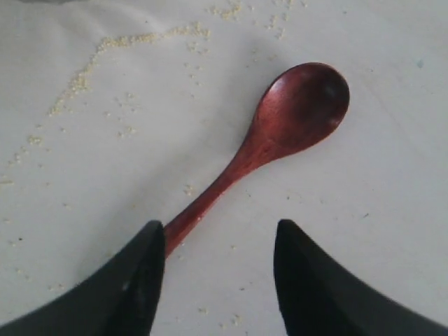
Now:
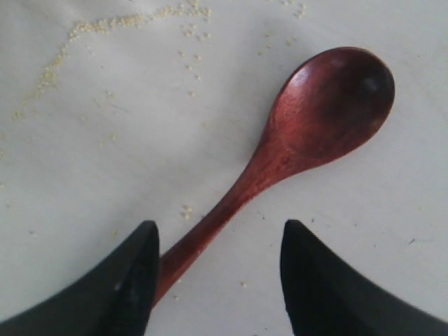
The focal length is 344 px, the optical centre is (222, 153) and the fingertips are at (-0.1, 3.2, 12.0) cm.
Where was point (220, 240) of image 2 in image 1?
[215, 212]
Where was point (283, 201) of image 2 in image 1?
[264, 181]
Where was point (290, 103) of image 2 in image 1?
[271, 105]
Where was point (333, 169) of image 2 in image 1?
[303, 156]
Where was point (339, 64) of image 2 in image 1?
[307, 75]
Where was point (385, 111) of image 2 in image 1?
[342, 113]
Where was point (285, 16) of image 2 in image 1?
[268, 37]
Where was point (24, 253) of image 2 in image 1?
[58, 221]
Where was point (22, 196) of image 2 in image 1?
[57, 175]
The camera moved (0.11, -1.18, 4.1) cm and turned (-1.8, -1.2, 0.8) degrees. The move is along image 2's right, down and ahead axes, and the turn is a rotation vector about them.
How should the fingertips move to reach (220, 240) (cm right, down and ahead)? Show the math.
Match in image 1: (215, 212)
Lens distortion: small
Without the rotation = (215, 212) rotated by (1.8, 1.2, -0.8) degrees = (223, 201)
Shift in y = 201 − 240 = -39 px
Pixels from centre = 201 − 153 = 48 px
Depth = (focal length × move down − pixels from centre × move ahead) ÷ shift = (344 × (-1.18) − 48 × 4.1) ÷ (-39) = (-405.92 − 196.8) ÷ (-39) = -602.72 ÷ (-39) = 15.5 cm
Right of the camera = (x − centre x) × depth ÷ focal length = (220 − 222) × 15.5 ÷ 344 = -0.1 cm
Down from the camera = (y − centre y) × depth ÷ focal length = (240 − 153) × 15.5 ÷ 344 = 3.9 cm
From the fingertips = (right, down, depth) − fingertips = (-0.1, 3.9, 15.5) − (-0.1, 3.2, 12.0) = (0.0, 0.7, 3.5) cm
Between the fingers? no
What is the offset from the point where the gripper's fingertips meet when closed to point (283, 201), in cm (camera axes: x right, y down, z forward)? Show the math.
Match in image 1: (264, 181)
Lens distortion: small
Without the rotation = (264, 181) rotated by (1.8, 1.2, -0.8) degrees = (272, 170)
Shift in y = 170 − 201 = -31 px
Pixels from centre = 170 − 153 = 17 px
Depth = (focal length × move down − pixels from centre × move ahead) ÷ shift = (344 × (-1.18) − 17 × 4.1) ÷ (-31) = (-405.92 − 69.7) ÷ (-31) = -475.62 ÷ (-31) = 15.3 cm
Right of the camera = (x − centre x) × depth ÷ focal length = (283 − 222) × 15.3 ÷ 344 = 2.7 cm
Down from the camera = (y − centre y) × depth ÷ focal length = (201 − 153) × 15.3 ÷ 344 = 2.1 cm
From the fingertips = (right, down, depth) − fingertips = (2.7, 2.1, 15.3) − (-0.1, 3.2, 12.0) = (2.8, -1.1, 3.3) cm
Between the fingers? no
